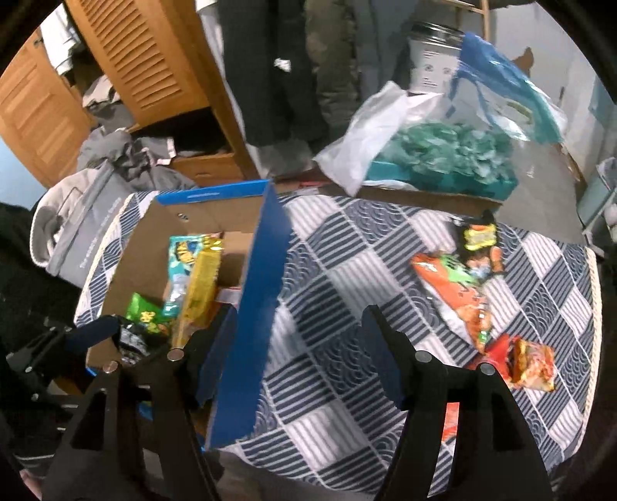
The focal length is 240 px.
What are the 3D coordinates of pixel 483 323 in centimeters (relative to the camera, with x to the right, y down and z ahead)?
(20.9, 8.4, 19.9)

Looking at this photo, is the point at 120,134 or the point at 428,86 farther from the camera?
the point at 120,134

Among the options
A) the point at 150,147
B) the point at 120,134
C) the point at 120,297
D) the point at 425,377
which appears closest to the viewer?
the point at 425,377

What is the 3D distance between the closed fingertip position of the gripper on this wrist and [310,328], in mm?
160

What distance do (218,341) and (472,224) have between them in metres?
0.321

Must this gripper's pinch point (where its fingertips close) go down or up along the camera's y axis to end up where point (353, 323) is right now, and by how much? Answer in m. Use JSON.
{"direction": "down", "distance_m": 0.055}

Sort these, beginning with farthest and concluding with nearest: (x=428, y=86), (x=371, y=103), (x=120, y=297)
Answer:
(x=428, y=86) > (x=371, y=103) > (x=120, y=297)

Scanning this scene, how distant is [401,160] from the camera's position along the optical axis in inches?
14.62

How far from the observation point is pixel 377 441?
0.652 ft

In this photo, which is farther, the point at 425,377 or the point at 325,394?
the point at 325,394

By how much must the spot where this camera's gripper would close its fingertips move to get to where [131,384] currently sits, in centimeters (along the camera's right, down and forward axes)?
(-6.0, 1.1, -7.1)

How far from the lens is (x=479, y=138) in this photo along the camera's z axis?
0.968 ft

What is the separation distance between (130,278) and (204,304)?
15.9 cm

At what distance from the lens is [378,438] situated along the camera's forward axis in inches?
7.92

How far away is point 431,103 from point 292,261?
0.479 metres

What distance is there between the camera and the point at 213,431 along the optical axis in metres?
0.151

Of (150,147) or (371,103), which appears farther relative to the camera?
(150,147)

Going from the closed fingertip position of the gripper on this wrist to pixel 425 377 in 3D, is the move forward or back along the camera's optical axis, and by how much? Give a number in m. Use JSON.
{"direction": "back", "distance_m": 0.067}

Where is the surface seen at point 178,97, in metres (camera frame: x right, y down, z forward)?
(-0.367, -0.466, 0.550)

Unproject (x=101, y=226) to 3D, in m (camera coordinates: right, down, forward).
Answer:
(-0.526, -0.062, 0.470)

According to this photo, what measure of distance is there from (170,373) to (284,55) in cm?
55.4

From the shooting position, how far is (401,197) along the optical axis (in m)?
0.446

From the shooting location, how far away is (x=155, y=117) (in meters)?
0.634

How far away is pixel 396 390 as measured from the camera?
65mm

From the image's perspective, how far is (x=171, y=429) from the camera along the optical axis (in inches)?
1.71

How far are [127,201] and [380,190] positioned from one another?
25.20 inches

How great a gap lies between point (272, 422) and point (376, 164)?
43.7 cm
